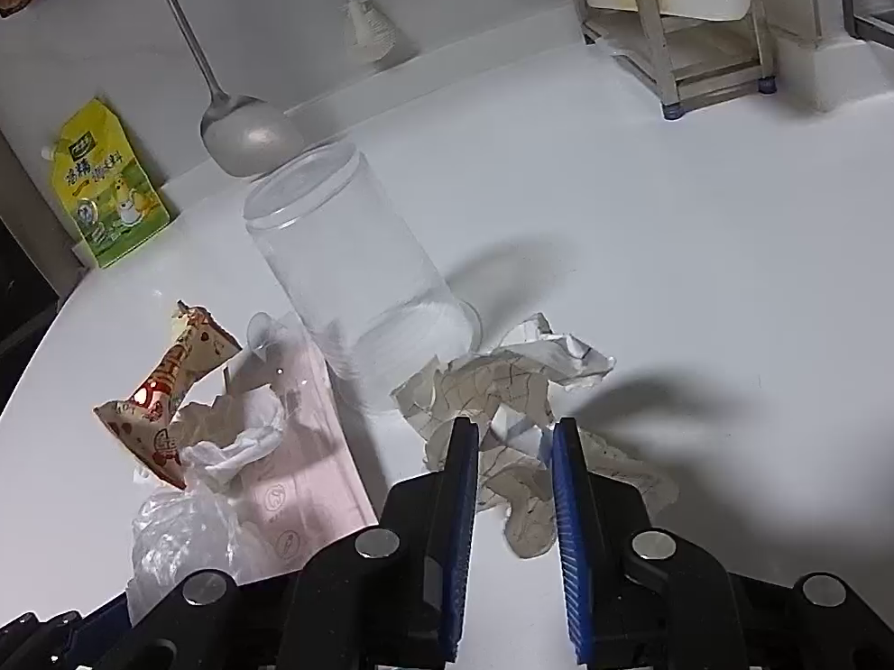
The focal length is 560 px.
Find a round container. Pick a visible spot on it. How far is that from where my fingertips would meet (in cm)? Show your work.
Where the fingertips would meet: pixel (516, 464), depth ≈ 12.9 cm
Round container: pixel (355, 271), depth ≈ 19.0 cm
Ahead = object depth - fingertip depth = 19.0 - 12.9 = 6.1 cm
Right of the fingertips ≈ -5.6 cm
Down from the fingertips ≈ -5.1 cm
Distance = √(ahead² + right² + down²) = √(6.1² + (-5.6)² + (-5.1)²) = 9.7 cm
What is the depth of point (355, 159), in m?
0.181
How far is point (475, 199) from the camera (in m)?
0.324
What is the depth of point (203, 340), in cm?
23.4
